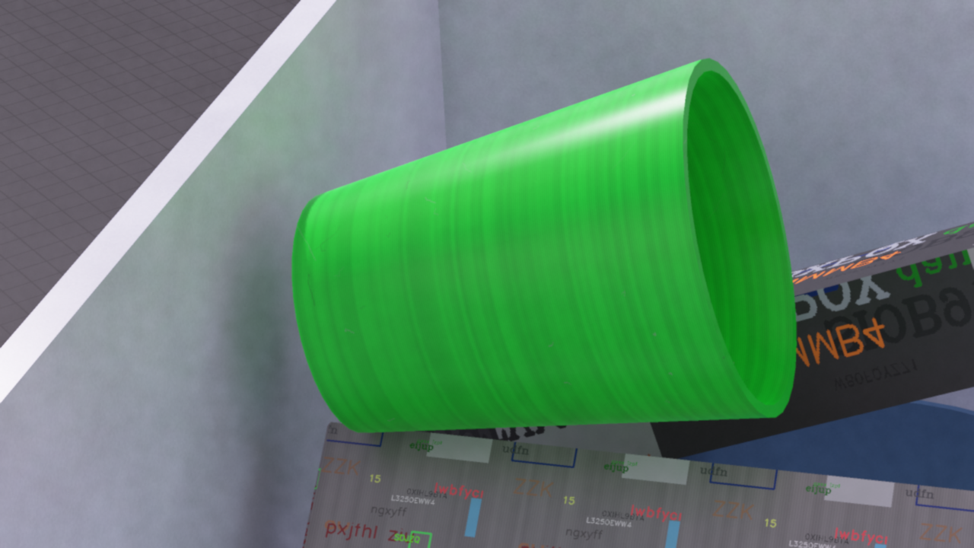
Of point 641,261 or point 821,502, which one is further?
point 821,502

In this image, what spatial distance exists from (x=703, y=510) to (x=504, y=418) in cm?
5.4

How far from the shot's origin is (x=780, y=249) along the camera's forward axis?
0.699 metres

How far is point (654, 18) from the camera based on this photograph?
818 mm

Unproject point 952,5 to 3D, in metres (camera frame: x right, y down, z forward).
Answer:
(0.133, -0.077, 0.790)

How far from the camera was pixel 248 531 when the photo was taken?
0.711m

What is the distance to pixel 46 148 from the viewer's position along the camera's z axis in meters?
1.071

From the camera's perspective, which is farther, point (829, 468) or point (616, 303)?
point (829, 468)

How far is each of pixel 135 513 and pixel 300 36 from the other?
5.84 inches

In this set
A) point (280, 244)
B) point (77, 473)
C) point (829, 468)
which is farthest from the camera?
point (829, 468)

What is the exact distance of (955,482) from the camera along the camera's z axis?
0.802m

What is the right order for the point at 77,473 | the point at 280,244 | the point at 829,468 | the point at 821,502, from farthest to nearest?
the point at 829,468, the point at 280,244, the point at 821,502, the point at 77,473

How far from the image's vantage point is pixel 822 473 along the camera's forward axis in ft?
2.668

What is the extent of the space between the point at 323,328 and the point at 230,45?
505 mm

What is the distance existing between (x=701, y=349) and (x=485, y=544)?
0.087m

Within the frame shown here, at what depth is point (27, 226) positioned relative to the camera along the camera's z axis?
101.2 centimetres

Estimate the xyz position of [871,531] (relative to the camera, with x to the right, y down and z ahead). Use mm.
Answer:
(92, 62, 662)

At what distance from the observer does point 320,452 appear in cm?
76.3

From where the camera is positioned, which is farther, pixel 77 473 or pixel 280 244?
pixel 280 244

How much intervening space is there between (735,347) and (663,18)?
15.6 cm

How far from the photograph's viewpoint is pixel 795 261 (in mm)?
843

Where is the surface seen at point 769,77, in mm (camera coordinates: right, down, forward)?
(83, -58, 816)

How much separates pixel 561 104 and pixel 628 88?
0.603 ft
